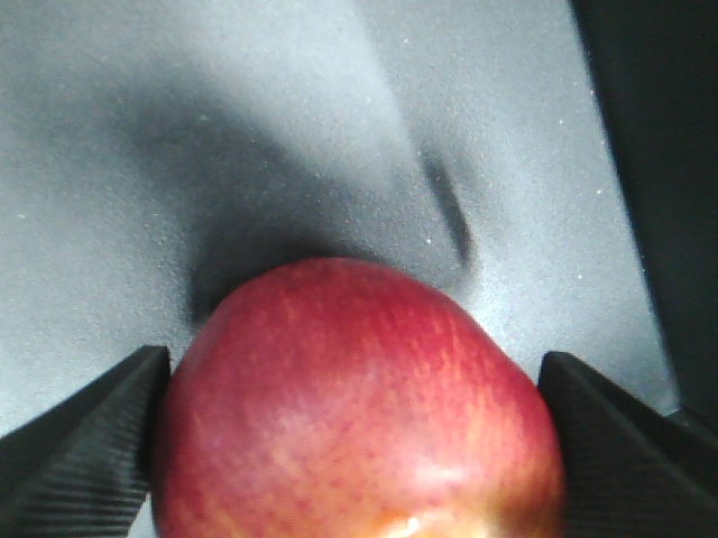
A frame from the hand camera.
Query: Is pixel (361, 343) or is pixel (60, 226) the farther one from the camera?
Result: Pixel (60, 226).
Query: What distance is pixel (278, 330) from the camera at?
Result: 94mm.
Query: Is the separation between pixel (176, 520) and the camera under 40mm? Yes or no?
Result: No.
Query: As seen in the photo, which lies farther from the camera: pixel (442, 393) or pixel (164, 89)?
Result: Pixel (164, 89).
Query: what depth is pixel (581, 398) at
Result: 100mm.
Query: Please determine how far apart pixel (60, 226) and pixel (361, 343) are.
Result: 72mm.
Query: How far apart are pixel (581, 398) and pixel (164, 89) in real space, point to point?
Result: 99mm.
